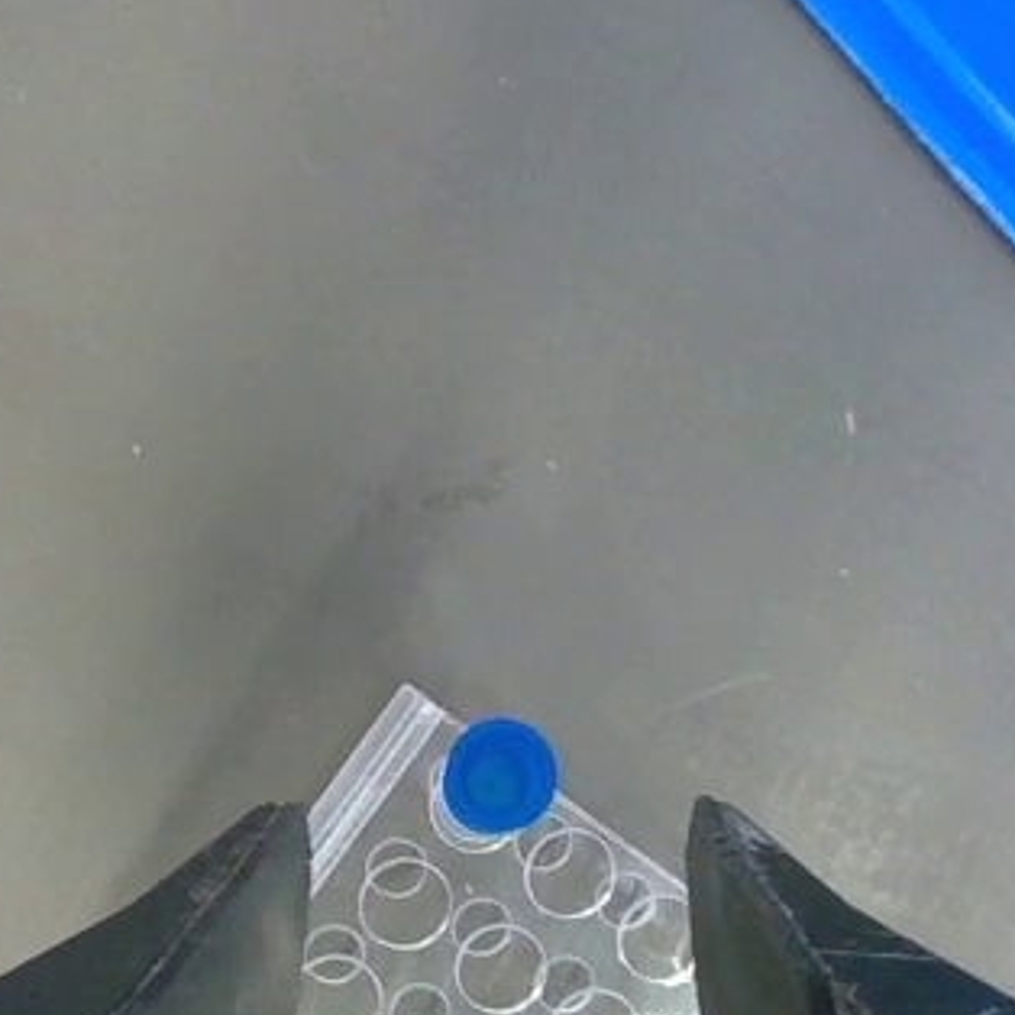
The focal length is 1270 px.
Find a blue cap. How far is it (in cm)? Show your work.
Pixel: (502, 777)
Opposite edges: (444, 775), (557, 775)
Apparent span = 557 - 444 = 113 px
Physical span ~ 1.3 cm
Depth = focal length * physical span / apparent span = 1270 * 1.3 / 113 = 14.6 cm
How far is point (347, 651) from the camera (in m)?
0.23
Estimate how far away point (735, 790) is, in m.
0.24
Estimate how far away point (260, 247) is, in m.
0.22
